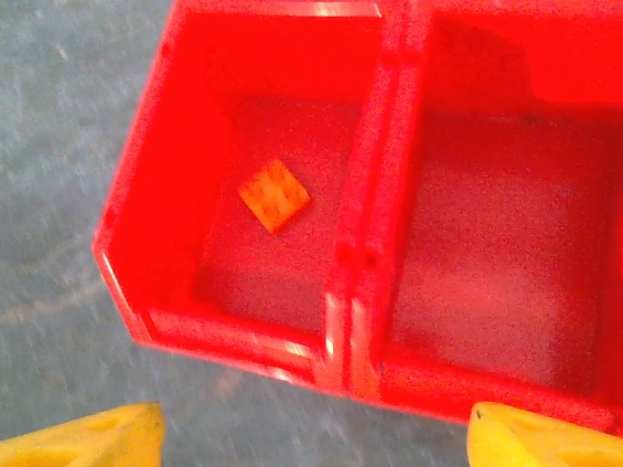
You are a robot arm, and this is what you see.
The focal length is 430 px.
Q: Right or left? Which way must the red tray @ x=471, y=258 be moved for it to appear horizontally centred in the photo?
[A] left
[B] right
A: [A] left
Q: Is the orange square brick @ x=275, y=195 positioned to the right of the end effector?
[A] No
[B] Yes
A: [A] No
